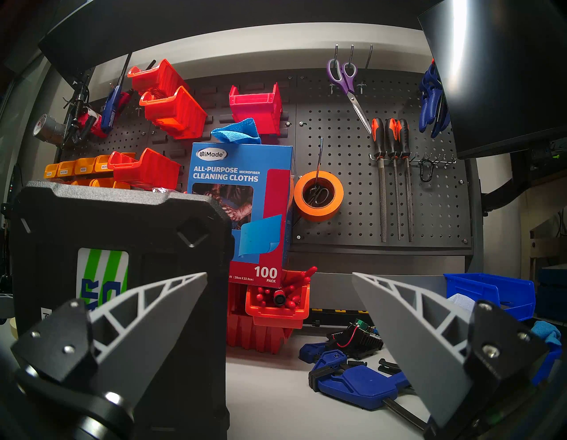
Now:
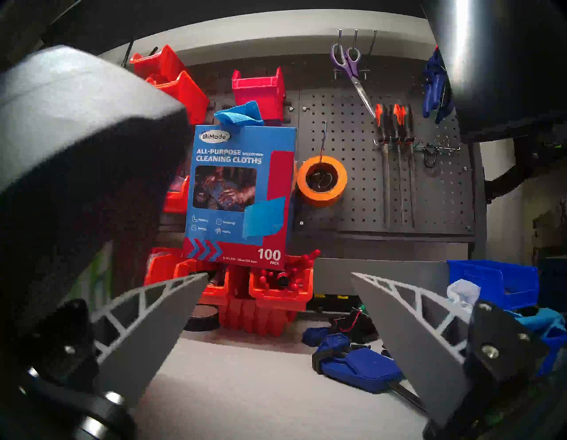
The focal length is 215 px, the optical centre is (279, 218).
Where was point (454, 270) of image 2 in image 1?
[451, 284]
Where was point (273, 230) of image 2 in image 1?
[269, 248]
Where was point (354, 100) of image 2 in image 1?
[350, 115]
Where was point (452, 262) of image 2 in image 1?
[450, 276]
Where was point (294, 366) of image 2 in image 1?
[291, 383]
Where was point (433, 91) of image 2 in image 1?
[430, 105]
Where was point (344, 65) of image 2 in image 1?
[340, 80]
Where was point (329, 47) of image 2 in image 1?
[325, 62]
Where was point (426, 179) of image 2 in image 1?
[422, 193]
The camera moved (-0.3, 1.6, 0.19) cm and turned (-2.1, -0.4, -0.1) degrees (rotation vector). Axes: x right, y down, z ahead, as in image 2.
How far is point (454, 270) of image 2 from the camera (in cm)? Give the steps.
Match in image 1: (451, 284)
Lens distortion: too large to triangulate
Depth ≈ 42.8 cm
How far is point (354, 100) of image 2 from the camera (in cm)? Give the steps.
Match in image 1: (350, 115)
Lens distortion: too large to triangulate
Depth ≈ 54.0 cm
